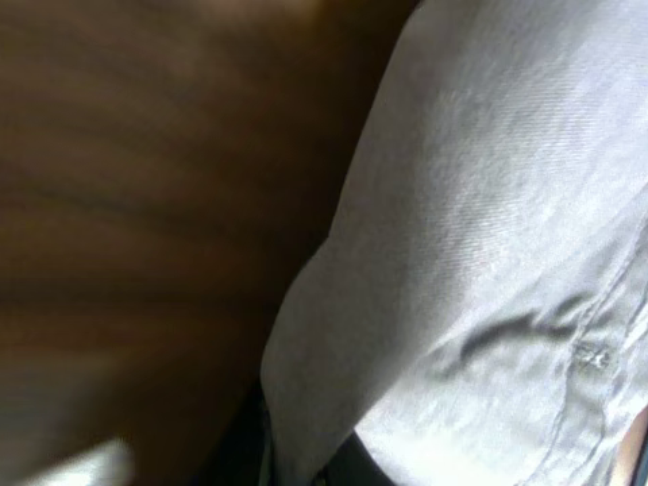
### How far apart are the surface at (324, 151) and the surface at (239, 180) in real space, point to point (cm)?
Approximately 2.2 cm.

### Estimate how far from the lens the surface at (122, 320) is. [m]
It's about 0.074 m away.

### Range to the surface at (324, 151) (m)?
0.097 m, roughly.

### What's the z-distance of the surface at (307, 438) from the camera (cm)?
6.8 cm.

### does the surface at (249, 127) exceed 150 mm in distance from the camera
No.

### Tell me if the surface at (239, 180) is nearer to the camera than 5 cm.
No.

